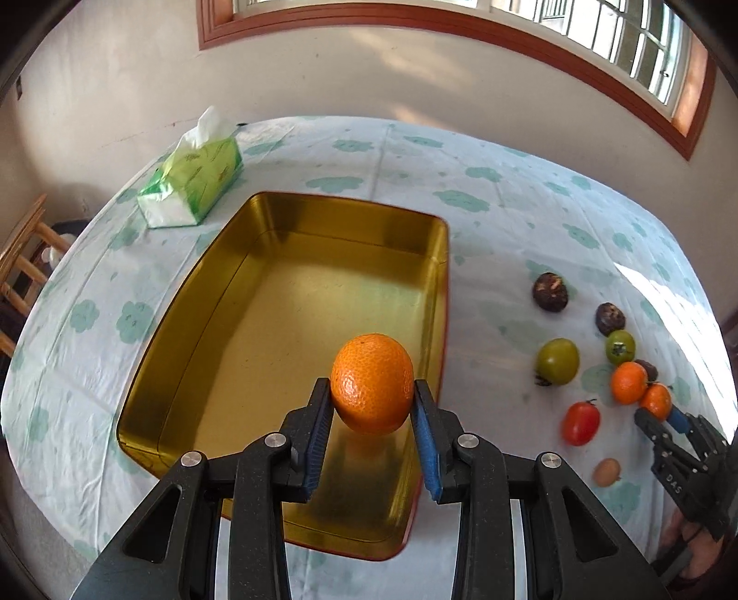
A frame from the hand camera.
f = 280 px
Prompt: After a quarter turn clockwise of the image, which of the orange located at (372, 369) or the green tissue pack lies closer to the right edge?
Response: the green tissue pack

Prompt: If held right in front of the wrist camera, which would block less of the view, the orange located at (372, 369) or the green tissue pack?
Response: the orange

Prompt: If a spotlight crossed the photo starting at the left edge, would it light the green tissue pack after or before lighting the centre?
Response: before

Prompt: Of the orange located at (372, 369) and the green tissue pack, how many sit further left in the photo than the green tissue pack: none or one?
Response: none

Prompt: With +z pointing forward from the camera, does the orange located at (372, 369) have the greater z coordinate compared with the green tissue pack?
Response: no

